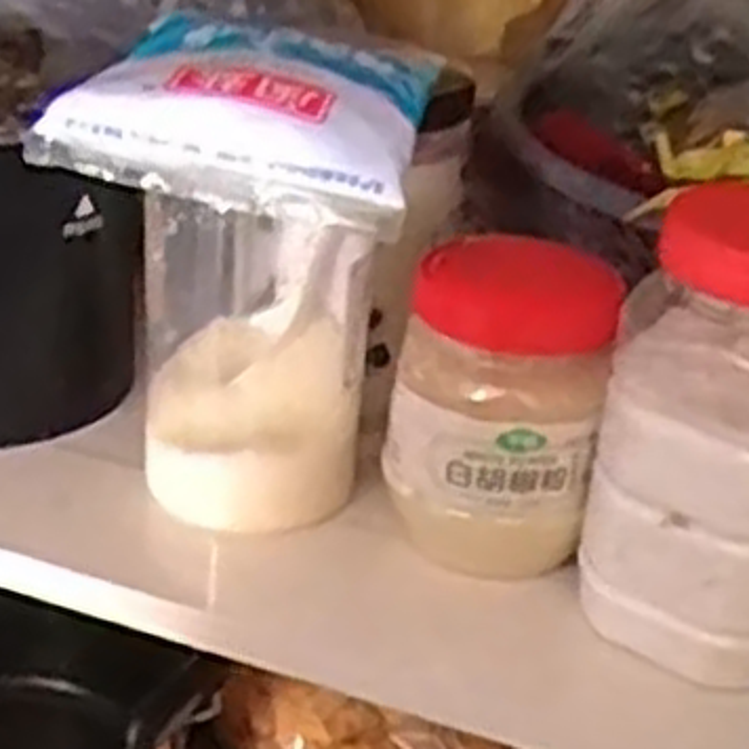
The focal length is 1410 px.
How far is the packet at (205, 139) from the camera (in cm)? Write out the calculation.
Opposite edges: (31, 123), (406, 209)
Real span ≈ 13.0 cm
Span in the image = √((406 - 31)² + (209 - 123)²) = 385 px
Depth = focal length × real span / span in the image = 1410 × 13.0 / 385 = 47.6 cm
